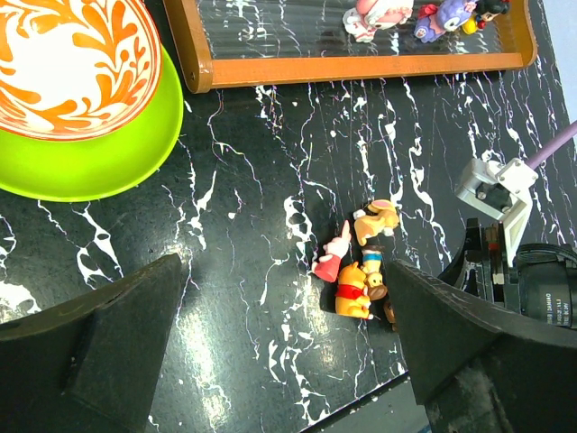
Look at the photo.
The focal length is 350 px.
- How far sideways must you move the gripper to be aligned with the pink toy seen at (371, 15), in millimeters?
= right by 73
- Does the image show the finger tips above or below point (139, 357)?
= above
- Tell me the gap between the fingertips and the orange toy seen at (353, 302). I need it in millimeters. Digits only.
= 181
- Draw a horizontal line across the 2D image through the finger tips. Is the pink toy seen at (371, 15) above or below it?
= above
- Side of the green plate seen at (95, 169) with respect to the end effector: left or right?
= left
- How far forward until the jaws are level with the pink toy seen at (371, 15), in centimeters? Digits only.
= 25.7
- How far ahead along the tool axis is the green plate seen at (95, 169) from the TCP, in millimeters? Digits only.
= 101
